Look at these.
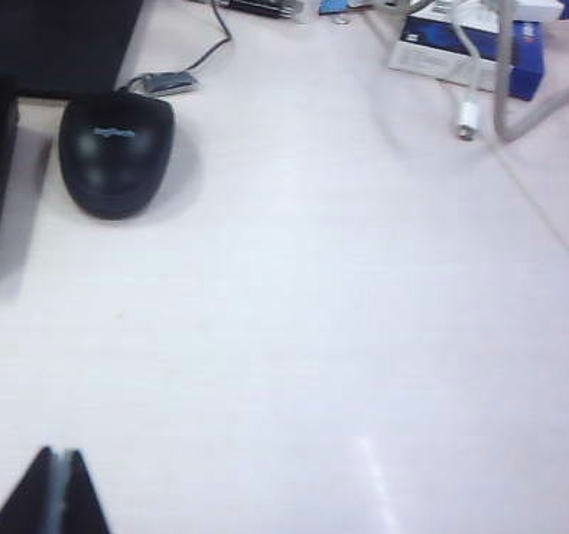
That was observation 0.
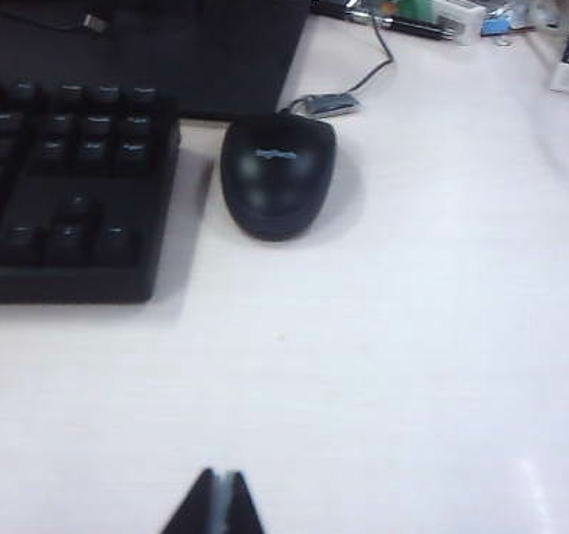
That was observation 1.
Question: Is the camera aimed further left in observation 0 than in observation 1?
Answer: no

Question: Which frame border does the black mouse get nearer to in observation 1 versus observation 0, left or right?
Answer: right

